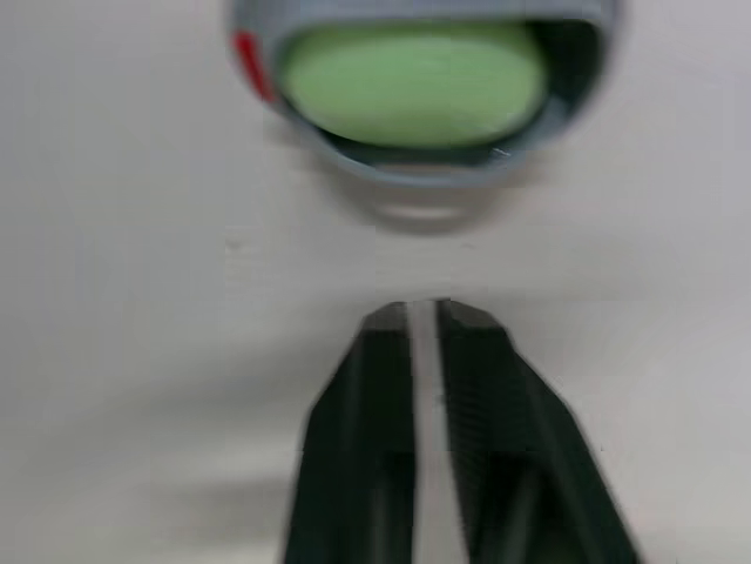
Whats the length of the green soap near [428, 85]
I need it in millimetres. about 45 millimetres
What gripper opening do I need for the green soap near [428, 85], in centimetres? about 2.0 centimetres
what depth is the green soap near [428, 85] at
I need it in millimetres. about 74 millimetres
